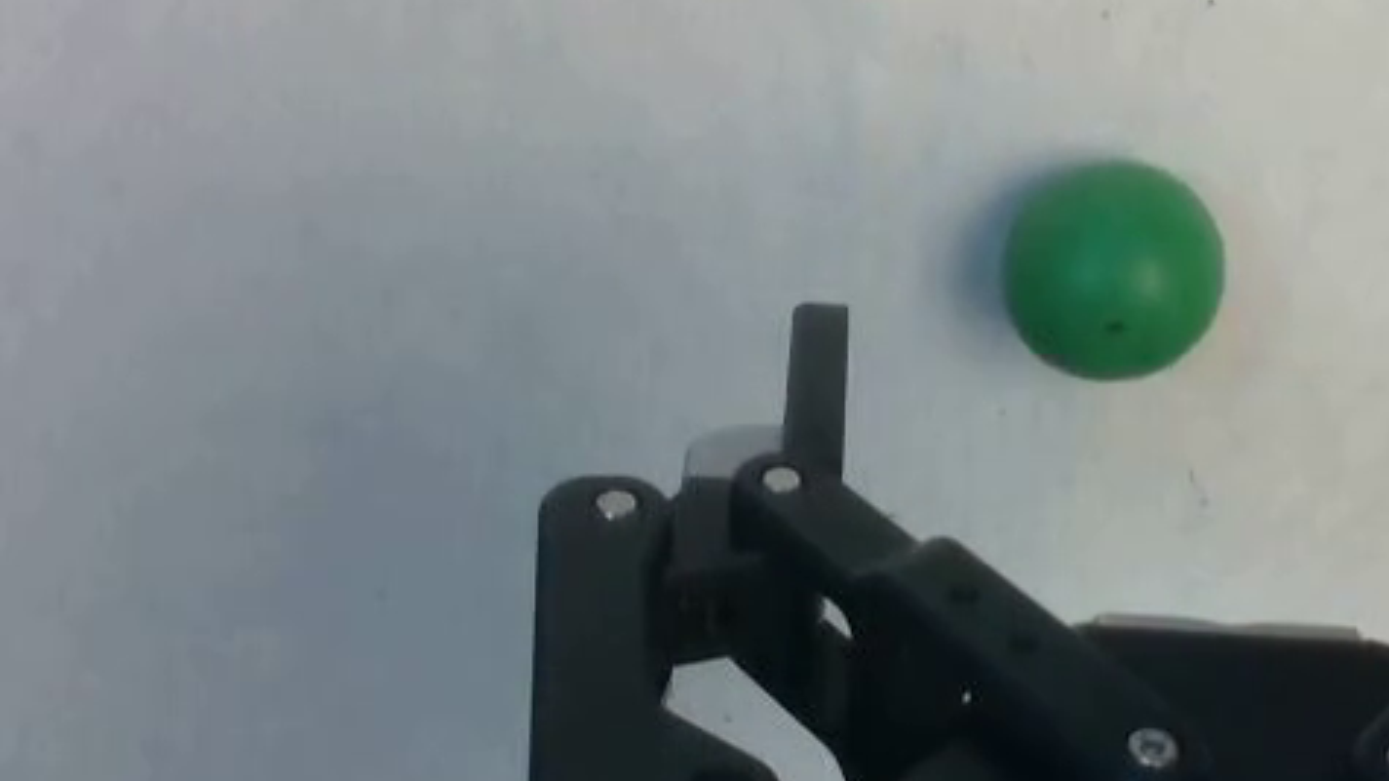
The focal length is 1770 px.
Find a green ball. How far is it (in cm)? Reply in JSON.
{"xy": [1115, 250], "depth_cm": 33.8}
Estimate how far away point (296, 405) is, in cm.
40.2
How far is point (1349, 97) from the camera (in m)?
0.357
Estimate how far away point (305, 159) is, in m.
0.368
